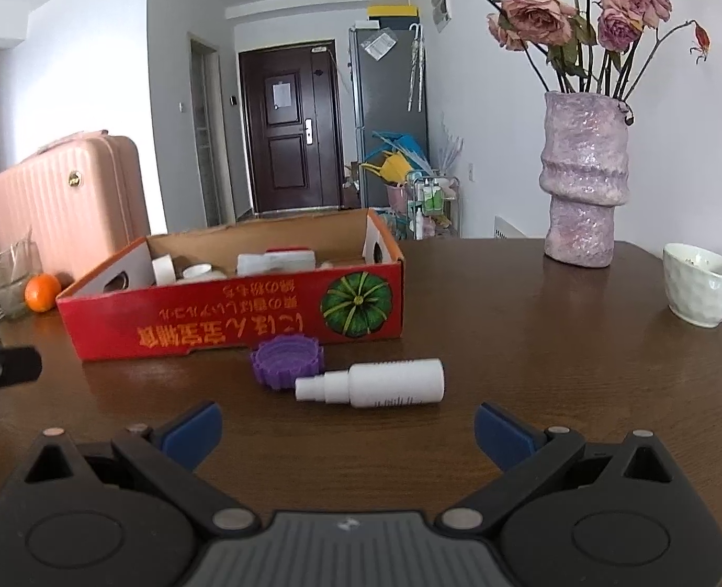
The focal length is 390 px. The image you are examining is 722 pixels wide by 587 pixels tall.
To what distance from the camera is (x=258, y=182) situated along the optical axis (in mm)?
4619

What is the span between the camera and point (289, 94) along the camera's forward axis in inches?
165.37

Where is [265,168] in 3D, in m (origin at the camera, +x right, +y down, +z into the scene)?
(-1.169, -1.552, 4.556)

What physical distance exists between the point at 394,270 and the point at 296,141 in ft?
15.03

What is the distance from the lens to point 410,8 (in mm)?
2494

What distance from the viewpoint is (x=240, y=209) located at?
429.2cm

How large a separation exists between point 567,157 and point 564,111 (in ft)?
0.20

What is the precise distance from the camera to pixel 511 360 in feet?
0.97

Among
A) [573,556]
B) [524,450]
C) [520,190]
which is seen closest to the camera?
[573,556]

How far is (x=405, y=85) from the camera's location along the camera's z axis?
266.6 centimetres

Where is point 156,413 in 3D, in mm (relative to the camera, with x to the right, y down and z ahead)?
(-151, 87, 250)

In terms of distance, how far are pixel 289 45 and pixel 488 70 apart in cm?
357.8

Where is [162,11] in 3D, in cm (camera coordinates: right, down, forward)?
(-151.8, -224.2, 214.9)

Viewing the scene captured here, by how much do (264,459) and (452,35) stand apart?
219.7 cm

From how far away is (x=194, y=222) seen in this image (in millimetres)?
3160

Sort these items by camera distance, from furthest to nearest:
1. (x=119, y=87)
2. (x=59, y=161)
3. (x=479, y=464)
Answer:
1. (x=119, y=87)
2. (x=59, y=161)
3. (x=479, y=464)

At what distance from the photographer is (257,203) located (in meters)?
4.73

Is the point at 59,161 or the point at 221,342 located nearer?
the point at 221,342

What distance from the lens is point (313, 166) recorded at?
14.970 ft

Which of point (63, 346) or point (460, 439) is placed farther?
point (63, 346)

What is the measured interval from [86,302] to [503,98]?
1.44 meters

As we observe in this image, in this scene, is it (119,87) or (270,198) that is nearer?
(119,87)

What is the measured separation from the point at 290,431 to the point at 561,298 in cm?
32.5
